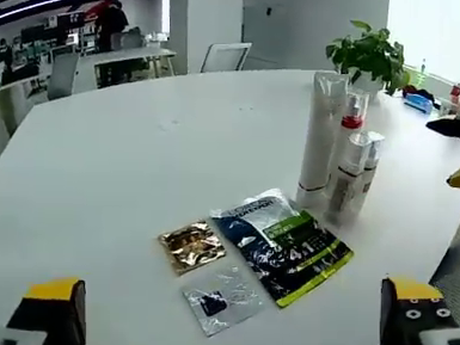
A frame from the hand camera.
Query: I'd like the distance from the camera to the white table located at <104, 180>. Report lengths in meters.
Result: 0.392 meters
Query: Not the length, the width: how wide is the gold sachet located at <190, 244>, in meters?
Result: 0.060 meters
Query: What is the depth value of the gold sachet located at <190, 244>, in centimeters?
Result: 29.0 centimeters
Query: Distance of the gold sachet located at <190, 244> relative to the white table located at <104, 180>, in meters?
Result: 0.206 meters
